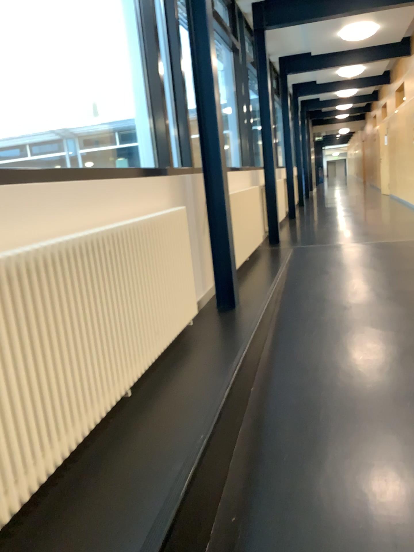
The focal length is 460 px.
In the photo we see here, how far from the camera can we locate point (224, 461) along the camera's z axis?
75.9 inches

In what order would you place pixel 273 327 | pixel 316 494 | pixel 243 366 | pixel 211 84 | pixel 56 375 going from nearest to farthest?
pixel 56 375 < pixel 316 494 < pixel 243 366 < pixel 211 84 < pixel 273 327

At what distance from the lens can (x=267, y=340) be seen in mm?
3309

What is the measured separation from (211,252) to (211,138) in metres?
0.86

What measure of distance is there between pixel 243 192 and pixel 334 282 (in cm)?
136

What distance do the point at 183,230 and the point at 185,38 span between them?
1.62m

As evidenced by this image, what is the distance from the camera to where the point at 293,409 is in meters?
2.57

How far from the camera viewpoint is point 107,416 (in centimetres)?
209

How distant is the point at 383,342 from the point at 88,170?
2.29 meters

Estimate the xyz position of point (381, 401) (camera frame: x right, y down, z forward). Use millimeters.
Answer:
(964, 720, 2537)

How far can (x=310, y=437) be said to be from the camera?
2.31m

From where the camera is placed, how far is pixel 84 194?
2.04m

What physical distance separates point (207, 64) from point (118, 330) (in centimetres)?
214

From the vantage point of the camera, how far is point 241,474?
2133 mm

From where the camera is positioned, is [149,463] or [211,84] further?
[211,84]

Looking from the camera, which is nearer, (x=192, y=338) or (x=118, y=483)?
(x=118, y=483)

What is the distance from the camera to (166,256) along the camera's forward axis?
8.84 ft

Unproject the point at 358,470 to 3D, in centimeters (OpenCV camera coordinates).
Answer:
(67, 89, 205)

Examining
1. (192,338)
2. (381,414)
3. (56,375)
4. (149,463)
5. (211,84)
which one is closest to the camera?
(56,375)

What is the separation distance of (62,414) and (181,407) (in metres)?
0.63

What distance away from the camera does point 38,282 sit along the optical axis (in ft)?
5.02

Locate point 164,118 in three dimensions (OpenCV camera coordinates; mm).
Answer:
(-313, -1122, 3426)

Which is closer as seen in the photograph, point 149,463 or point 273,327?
point 149,463
